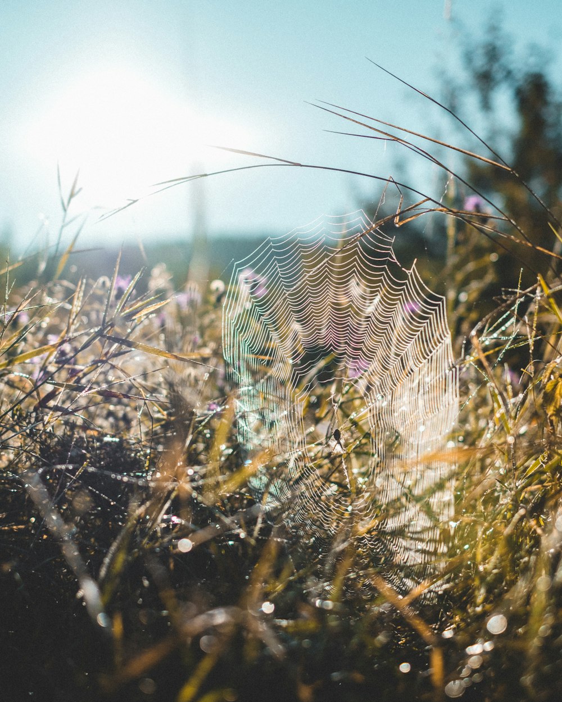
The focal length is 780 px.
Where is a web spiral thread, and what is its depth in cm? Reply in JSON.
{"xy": [346, 393], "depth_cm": 64.1}
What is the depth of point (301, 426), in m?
0.61
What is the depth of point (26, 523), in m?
0.51
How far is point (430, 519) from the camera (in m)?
0.54
